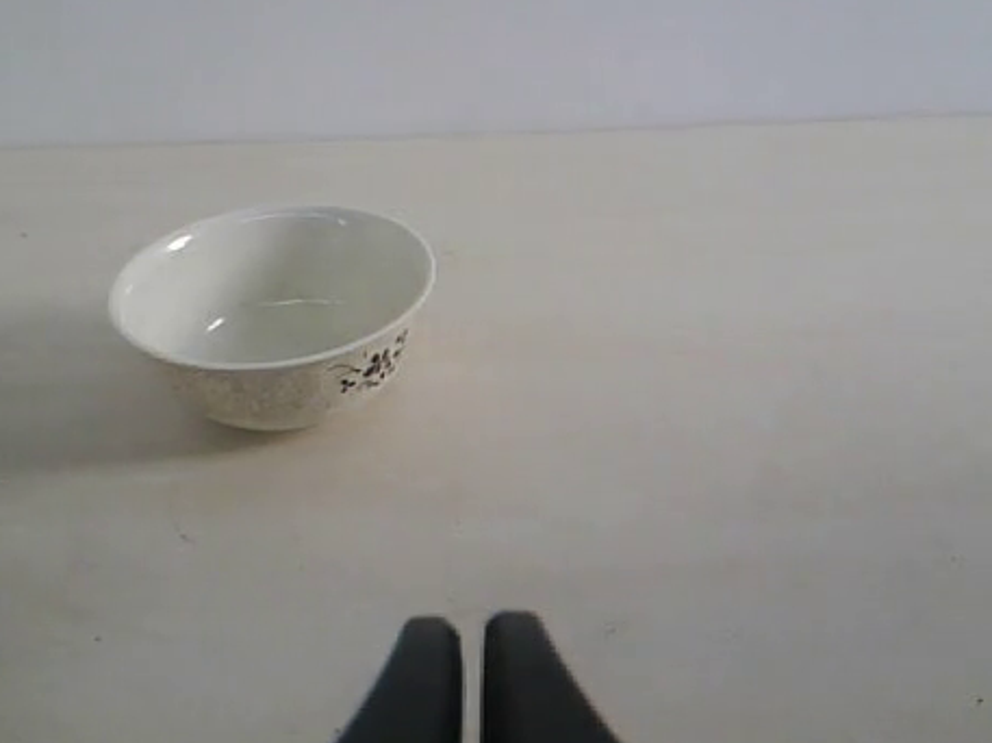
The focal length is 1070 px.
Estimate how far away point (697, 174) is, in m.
0.62
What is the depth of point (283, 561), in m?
0.37
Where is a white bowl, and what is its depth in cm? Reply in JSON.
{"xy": [276, 313], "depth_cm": 47.3}
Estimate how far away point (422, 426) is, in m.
0.43
